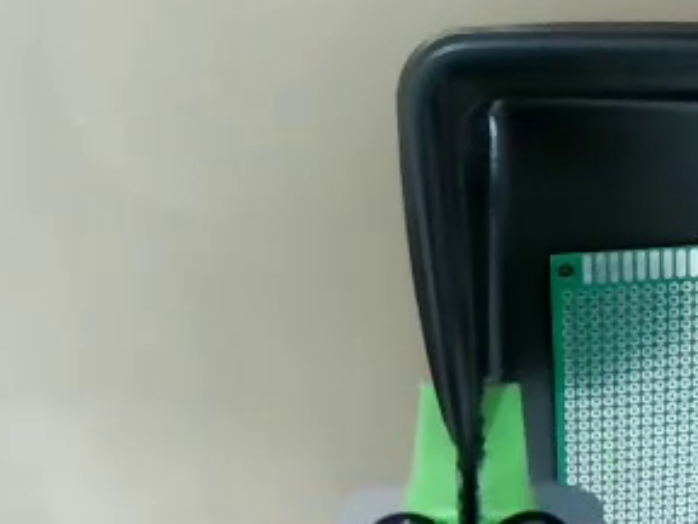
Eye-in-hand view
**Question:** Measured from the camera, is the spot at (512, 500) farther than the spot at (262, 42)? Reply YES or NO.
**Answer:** NO

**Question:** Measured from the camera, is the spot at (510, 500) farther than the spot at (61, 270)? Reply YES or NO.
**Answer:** NO

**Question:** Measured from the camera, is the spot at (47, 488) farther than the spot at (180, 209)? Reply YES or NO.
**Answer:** YES

